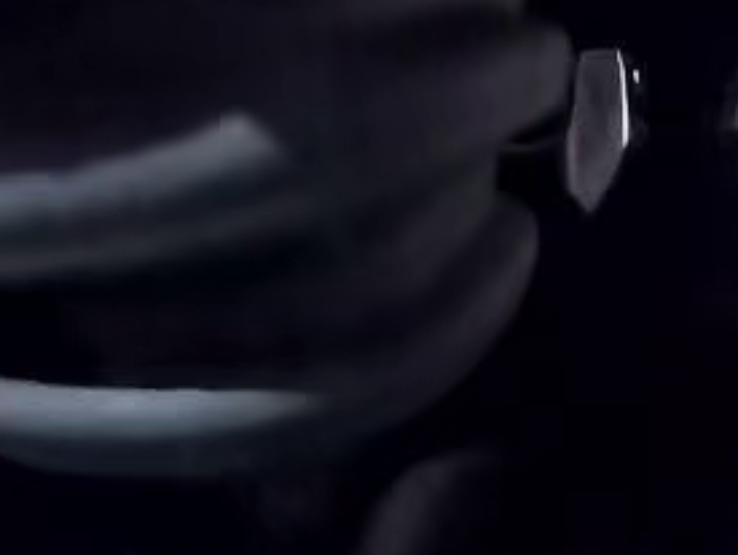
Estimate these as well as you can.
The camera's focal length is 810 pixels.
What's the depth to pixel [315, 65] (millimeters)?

75

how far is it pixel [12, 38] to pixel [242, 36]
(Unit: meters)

0.018

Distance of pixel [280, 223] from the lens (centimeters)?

6.2

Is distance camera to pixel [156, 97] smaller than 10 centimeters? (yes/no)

Yes.

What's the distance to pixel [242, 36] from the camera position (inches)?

2.9

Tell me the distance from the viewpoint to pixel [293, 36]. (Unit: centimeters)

7.4

